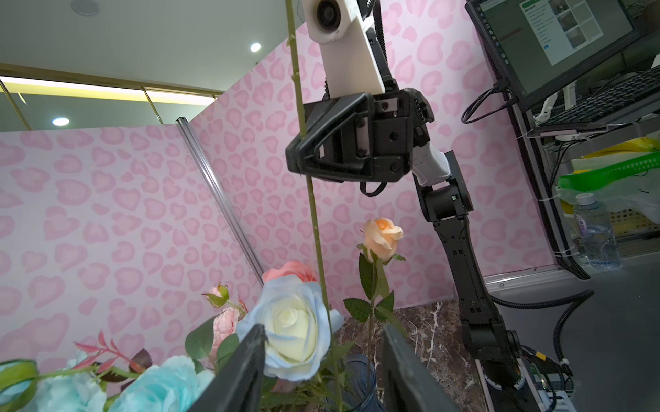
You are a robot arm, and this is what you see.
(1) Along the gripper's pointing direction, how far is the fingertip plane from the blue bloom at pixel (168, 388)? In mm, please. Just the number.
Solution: 26
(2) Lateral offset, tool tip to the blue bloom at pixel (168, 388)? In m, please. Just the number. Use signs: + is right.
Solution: -0.106
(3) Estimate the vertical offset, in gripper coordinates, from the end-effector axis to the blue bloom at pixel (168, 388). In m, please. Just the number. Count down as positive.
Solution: 0.089
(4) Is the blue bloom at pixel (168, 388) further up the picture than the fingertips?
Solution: no
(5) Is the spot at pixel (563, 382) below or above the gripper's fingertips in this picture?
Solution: below
